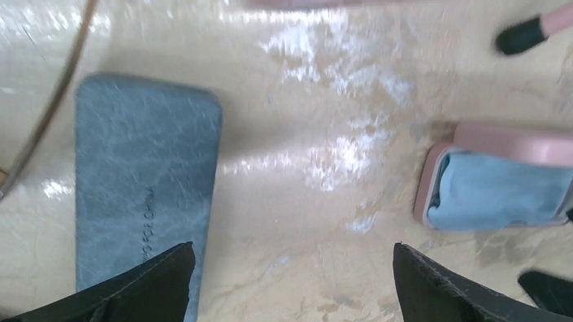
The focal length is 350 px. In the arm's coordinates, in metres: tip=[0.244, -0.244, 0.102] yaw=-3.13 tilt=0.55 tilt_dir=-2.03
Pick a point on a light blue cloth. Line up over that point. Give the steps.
Light blue cloth: pixel (497, 193)
Going straight down, the gripper lands at: (261, 182)
Gap right in the picture ≈ 0.194 m
Gap up in the picture ≈ -0.024 m
Picture right, in the arm's axes = (cos(yaw), sin(yaw)) = (cos(-3.13), sin(-3.13)) = (-1.000, -0.012)
Picture up, in the arm's axes = (-sin(yaw), cos(yaw)) = (0.012, -1.000)
Move = gap right × picture right + gap up × picture up = 0.194 × (-1.000, -0.012) + (-0.024) × (0.012, -1.000) = (-0.194, 0.022) m
Goal = tip + move = (0.244, -0.244) + (-0.194, 0.022) = (0.050, -0.222) m
Length of the move = √((-0.194)² + 0.022²) = 0.195 m
Lined up before moving (within 0.02 m)? 0.195 ≥ 0.02, so no
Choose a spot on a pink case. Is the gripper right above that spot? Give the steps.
Pink case: pixel (537, 147)
Going straight down, the gripper lands at: (261, 182)
Gap right in the picture ≈ 0.132 m
Gap up in the picture ≈ 0.035 m
Picture right, in the arm's axes = (cos(yaw), sin(yaw)) = (cos(-3.13), sin(-3.13)) = (-1.000, -0.012)
Picture up, in the arm's axes = (-sin(yaw), cos(yaw)) = (0.012, -1.000)
Move = gap right × picture right + gap up × picture up = 0.132 × (-1.000, -0.012) + 0.035 × (0.012, -1.000) = (-0.132, -0.037) m
Goal = tip + move = (0.244, -0.244) + (-0.132, -0.037) = (0.112, -0.281) m
Length of the move = √((-0.132)² + (-0.037)²) = 0.137 m
Lined up (within 0.02 m)? 0.137 ≥ 0.02, so no
